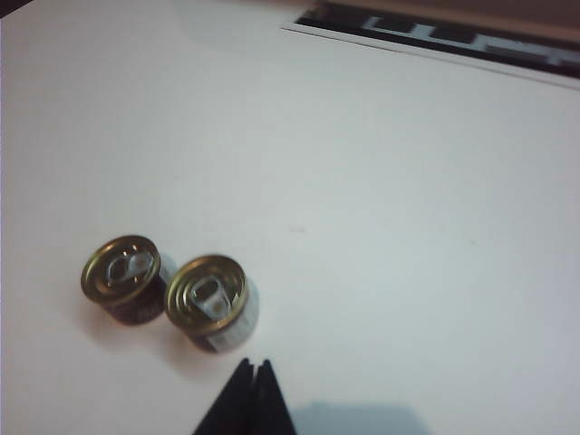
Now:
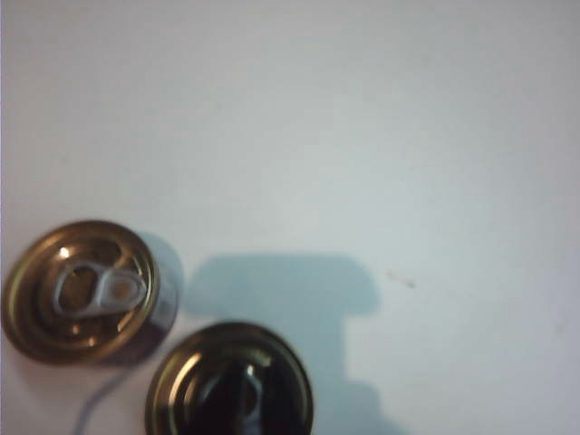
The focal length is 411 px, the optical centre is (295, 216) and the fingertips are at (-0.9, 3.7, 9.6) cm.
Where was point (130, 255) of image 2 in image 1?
[143, 248]
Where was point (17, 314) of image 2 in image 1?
[89, 284]
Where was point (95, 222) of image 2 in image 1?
[124, 238]
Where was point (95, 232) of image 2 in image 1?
[125, 242]
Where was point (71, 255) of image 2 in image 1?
[115, 254]
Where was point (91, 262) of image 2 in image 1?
[125, 256]
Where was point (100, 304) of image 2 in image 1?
[131, 271]
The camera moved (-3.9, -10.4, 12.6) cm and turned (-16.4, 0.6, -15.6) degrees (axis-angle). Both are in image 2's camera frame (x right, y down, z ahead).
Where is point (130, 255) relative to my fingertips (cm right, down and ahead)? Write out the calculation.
In image 1: (143, 248)
Lens distortion: small
With the camera's turn undone = (143, 248) rotated by (16.4, -0.6, 15.6) degrees = (146, 85)
Shift in y = 85 - 255 = -170 px
Pixels from centre = 85 - 216 = -131 px
Depth = (focal length * move down - pixels from centre * move ahead) / shift = (411 * (-10.4) - (-131) * 12.6) / (-170) = (-4274.4 - (-1650.6)) / (-170) = -2623.8 / (-170) = 15.4 cm
Right of the camera = (x - centre x) * depth / focal length = (130 - 295) * 15.4 / 411 = -6.2 cm
Down from the camera = (y - centre y) * depth / focal length = (255 - 216) * 15.4 / 411 = 1.5 cm
From the fingertips = (right, down, depth) - fingertips = (-6.2, 1.5, 15.4) - (-0.9, 3.7, 9.6) = (-5.3, -2.2, 5.8) cm
Would closing now pinch that exact spot? no
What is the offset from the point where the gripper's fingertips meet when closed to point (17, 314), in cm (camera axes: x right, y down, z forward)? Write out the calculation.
In image 1: (89, 284)
Lens distortion: small
With the camera's turn undone = (89, 284) rotated by (16.4, -0.6, 15.6) degrees = (86, 107)
Shift in y = 107 - 314 = -207 px
Pixels from centre = 107 - 216 = -109 px
Depth = (focal length * move down - pixels from centre * move ahead) / shift = (411 * (-10.4) - (-109) * 12.6) / (-207) = (-4274.4 - (-1373.4)) / (-207) = -2901 / (-207) = 14.0 cm
Right of the camera = (x - centre x) * depth / focal length = (17 - 295) * 14.0 / 411 = -9.5 cm
Down from the camera = (y - centre y) * depth / focal length = (314 - 216) * 14.0 / 411 = 3.3 cm
From the fingertips = (right, down, depth) - fingertips = (-9.5, 3.3, 14.0) - (-0.9, 3.7, 9.6) = (-8.6, -0.4, 4.4) cm
Would closing now pinch that exact spot? no
